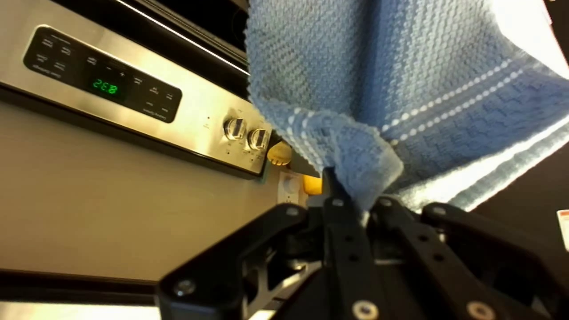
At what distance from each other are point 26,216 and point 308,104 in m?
0.575

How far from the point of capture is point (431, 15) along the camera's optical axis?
159mm

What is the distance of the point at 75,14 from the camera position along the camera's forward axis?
542 millimetres

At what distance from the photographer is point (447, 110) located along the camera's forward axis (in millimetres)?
162

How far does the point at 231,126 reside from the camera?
28.01 inches

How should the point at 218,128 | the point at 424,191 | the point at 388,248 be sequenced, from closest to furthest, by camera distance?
1. the point at 388,248
2. the point at 424,191
3. the point at 218,128

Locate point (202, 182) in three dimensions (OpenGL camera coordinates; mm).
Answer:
(-189, -49, -737)

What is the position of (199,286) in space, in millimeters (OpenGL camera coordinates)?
(-23, -33, -86)

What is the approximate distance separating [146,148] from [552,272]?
67.5 centimetres

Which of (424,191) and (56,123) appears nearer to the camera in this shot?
(424,191)

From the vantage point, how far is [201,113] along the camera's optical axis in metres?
0.682

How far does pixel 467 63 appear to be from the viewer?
0.538 feet

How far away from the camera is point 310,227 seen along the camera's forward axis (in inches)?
4.79

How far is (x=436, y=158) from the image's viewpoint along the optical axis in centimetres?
16.0

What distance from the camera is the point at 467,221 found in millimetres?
115

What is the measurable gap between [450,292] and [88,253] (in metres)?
0.651

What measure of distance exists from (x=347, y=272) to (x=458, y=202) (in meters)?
0.105

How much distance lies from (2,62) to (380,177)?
1.968 ft

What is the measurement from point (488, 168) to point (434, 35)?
71 mm

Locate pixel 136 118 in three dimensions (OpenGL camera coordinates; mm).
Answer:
(-277, 77, -601)

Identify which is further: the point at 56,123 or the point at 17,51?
the point at 56,123

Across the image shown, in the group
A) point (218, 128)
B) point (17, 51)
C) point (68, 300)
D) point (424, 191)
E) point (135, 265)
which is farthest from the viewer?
point (218, 128)

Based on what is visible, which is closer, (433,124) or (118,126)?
(433,124)
